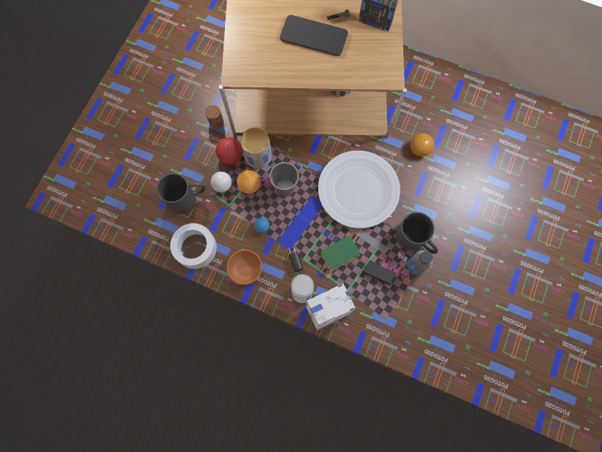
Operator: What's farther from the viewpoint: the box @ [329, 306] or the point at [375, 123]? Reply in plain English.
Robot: Between the box @ [329, 306] and the point at [375, 123], the greater distance from the camera belongs to the point at [375, 123].
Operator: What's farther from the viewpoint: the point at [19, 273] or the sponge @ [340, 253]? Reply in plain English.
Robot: Between the point at [19, 273] and the sponge @ [340, 253], the greater distance from the camera belongs to the point at [19, 273].
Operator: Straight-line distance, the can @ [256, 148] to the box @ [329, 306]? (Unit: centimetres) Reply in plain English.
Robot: The 3D distance between the can @ [256, 148] and the box @ [329, 306] comes to 45 cm.
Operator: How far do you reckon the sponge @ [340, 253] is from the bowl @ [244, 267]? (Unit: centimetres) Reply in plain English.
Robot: Measured point to point, the sponge @ [340, 253] and the bowl @ [244, 267] are 25 cm apart.
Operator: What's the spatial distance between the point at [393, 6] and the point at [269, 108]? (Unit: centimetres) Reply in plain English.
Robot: The point at [269, 108] lies at a distance from the point at [393, 6] of about 45 cm.
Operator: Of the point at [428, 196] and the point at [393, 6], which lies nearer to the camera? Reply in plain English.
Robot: For the point at [428, 196] versus the point at [393, 6], closer to the camera is the point at [393, 6].
